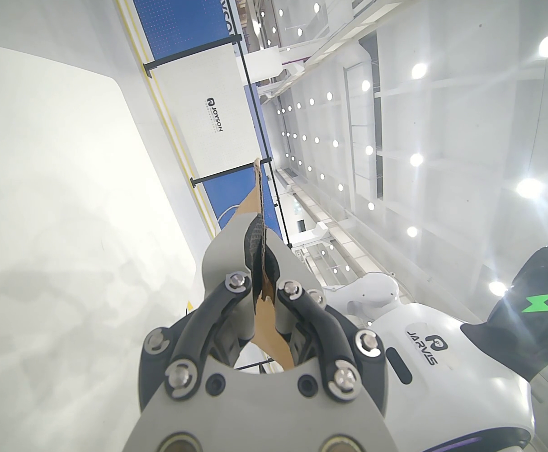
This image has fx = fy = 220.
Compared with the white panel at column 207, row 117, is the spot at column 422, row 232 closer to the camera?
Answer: nope
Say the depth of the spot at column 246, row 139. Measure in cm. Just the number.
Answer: 292.9
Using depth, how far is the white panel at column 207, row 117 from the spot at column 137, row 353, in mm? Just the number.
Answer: 2967
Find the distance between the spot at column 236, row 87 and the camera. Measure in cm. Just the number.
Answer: 266.3
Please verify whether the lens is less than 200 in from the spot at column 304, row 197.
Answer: nope
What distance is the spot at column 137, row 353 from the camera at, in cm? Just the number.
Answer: 34.6
